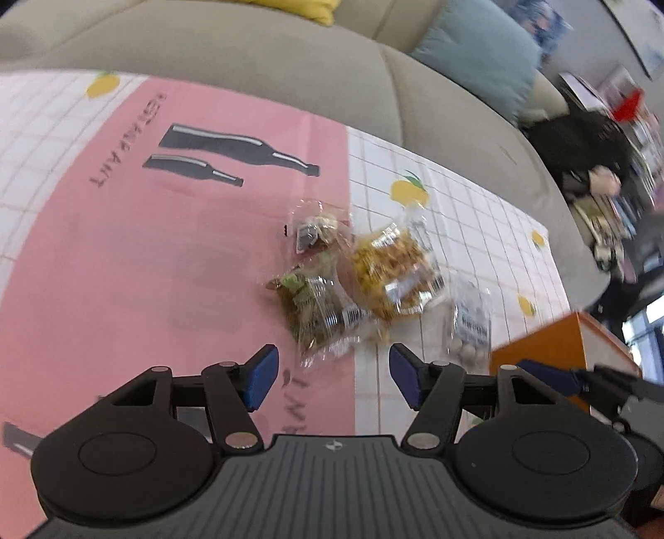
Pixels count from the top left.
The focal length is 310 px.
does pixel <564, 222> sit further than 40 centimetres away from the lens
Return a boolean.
true
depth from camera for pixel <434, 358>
27.0 centimetres
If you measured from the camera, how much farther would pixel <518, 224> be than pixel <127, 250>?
30.1 centimetres
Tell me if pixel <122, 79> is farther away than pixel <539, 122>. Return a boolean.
false
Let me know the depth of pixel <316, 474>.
5.0 centimetres
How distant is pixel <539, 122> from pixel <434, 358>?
108.7 centimetres
